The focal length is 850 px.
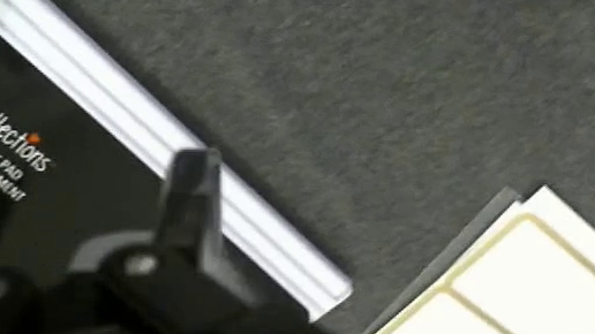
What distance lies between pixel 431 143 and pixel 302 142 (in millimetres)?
56

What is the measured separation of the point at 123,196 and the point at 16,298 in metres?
0.26

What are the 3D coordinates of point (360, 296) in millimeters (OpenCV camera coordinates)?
(30, 61, 406)

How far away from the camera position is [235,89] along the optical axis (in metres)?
0.35

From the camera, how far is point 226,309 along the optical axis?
10.2cm

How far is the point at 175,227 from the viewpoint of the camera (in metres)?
0.13

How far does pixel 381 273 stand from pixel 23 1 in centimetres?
19.9

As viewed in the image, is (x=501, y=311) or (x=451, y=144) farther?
(x=501, y=311)

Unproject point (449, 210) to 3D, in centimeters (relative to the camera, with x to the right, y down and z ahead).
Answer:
(6.8, 1.9, 38.3)

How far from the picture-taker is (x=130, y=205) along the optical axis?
0.37 metres

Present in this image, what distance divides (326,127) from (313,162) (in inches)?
0.72

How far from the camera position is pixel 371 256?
1.294 ft

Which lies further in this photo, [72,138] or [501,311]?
[501,311]

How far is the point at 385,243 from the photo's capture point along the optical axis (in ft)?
1.28

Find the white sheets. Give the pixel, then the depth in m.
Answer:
[550, 287], 0.407 m

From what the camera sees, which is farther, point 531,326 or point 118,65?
point 531,326

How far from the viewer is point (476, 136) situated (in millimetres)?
364

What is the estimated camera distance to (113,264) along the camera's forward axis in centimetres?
11.6
